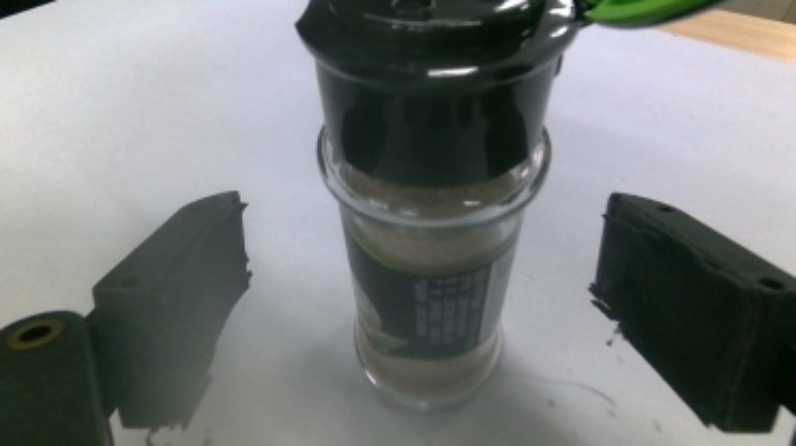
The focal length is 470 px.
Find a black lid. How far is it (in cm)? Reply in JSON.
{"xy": [438, 28], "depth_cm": 5.4}
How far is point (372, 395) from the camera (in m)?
0.128
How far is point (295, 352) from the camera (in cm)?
13.9
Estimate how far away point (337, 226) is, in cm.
17.4
